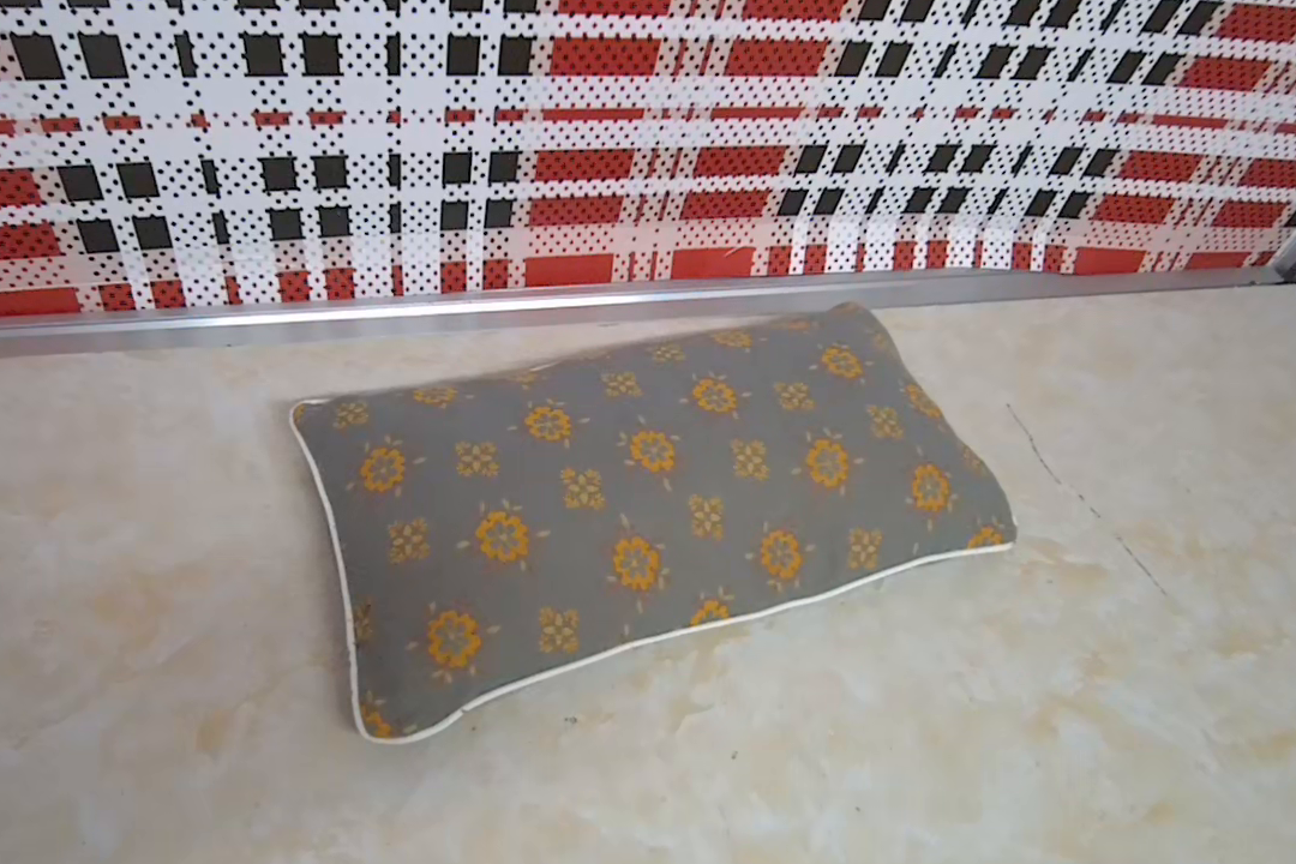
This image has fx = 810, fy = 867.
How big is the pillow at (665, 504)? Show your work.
Real size ≈ 33.8 cm
Opposite edges: (340, 574), (961, 442)
Size in pixels = √((961 - 340)² + (574 - 442)²) = 635 px
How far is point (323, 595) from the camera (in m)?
0.40
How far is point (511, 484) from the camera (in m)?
0.38
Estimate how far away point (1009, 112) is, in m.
0.58
